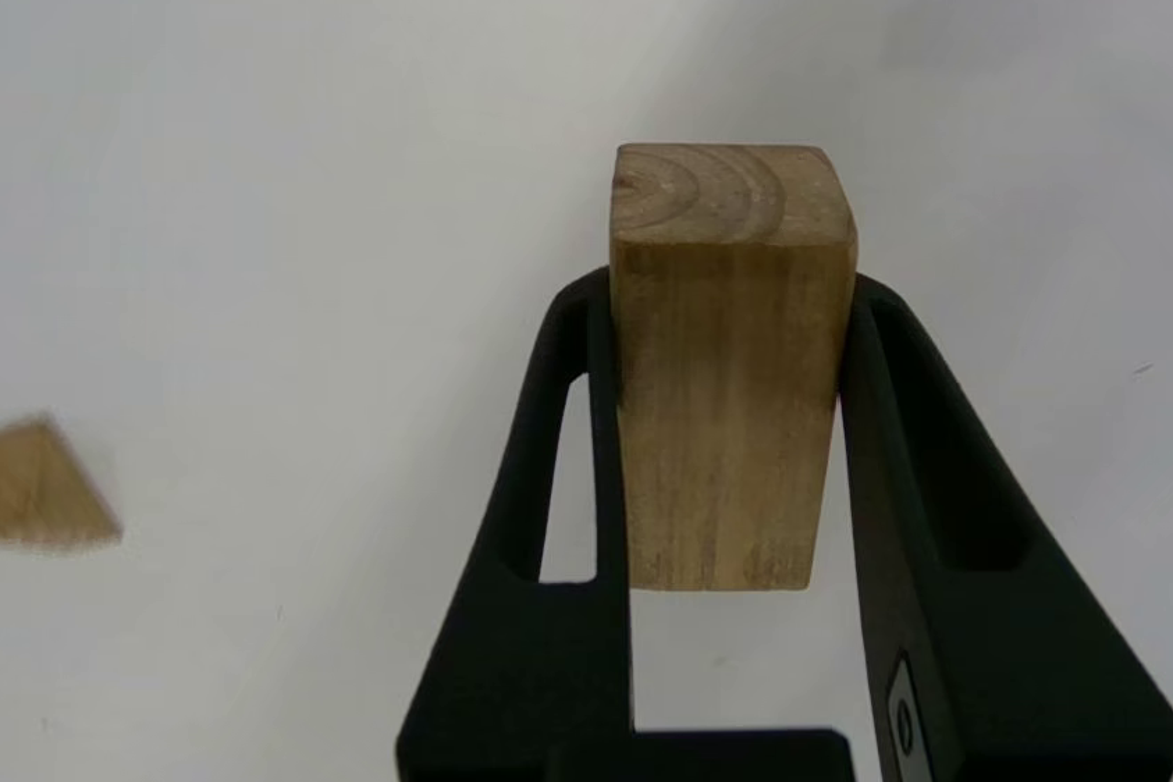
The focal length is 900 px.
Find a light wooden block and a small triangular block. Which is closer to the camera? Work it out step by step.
Light wooden block: at (731, 213), depth ≈ 10.6 cm
Small triangular block: at (38, 505), depth ≈ 28.9 cm
Compare the depths: 10.6 < 28.9
Closer to the camera: light wooden block
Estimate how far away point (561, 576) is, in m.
0.292
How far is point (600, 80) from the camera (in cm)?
22.8
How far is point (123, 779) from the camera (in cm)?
35.1
